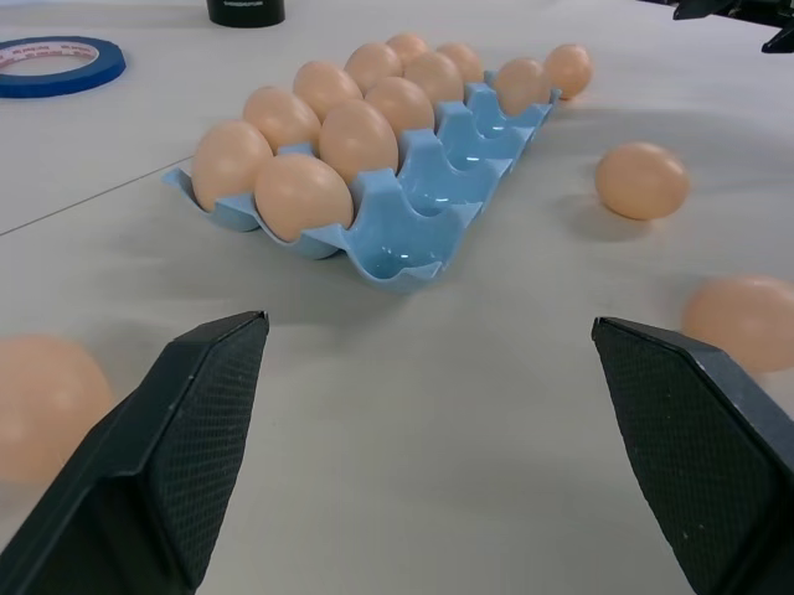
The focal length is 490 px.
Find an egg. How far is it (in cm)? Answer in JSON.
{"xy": [232, 151], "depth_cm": 22.2}
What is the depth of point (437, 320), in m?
0.208
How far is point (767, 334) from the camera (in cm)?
17.3
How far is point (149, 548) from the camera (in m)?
0.060
